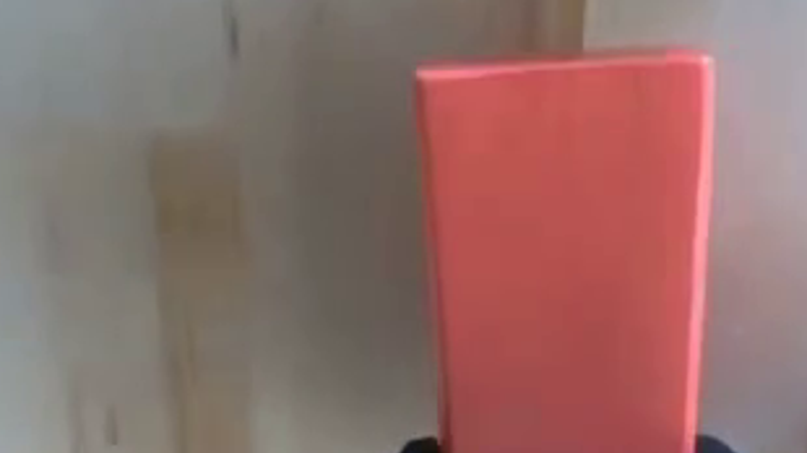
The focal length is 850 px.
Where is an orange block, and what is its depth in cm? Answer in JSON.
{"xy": [566, 139], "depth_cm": 8.2}
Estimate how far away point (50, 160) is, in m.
0.117
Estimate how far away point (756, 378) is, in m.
0.118
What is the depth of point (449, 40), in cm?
10.6
